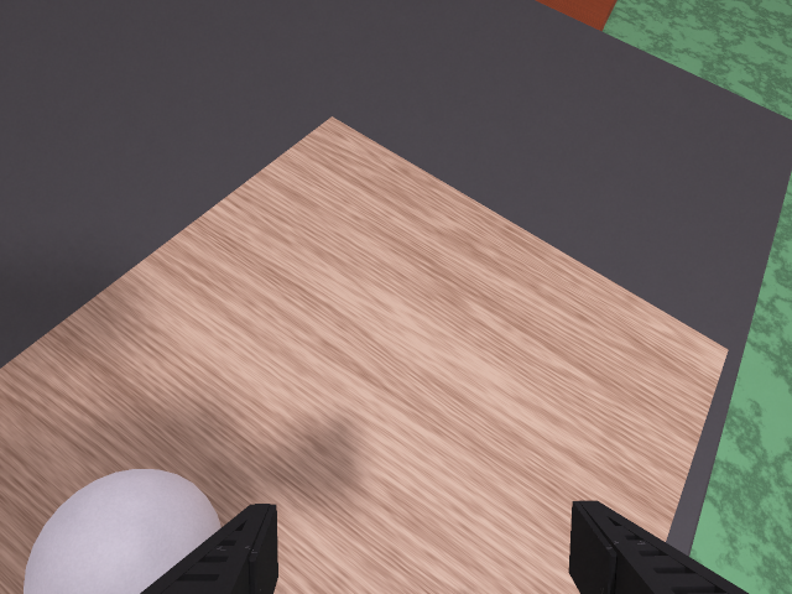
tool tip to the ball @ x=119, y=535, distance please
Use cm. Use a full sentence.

The gap from the gripper tips to the ball @ x=119, y=535 is around 9.3 cm.

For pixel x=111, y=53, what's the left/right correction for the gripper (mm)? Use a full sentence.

I need to move sideways to line up with pixel x=111, y=53, and the move is 186 mm to the left.

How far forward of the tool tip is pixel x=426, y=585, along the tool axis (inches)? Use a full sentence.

Measured along the approach axis, the fingertips are short of pixel x=426, y=585 by 3.3 in.

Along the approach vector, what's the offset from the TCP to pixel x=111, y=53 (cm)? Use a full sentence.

The approach-axis offset between the TCP and pixel x=111, y=53 is 26.5 cm.

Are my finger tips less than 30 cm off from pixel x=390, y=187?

Yep

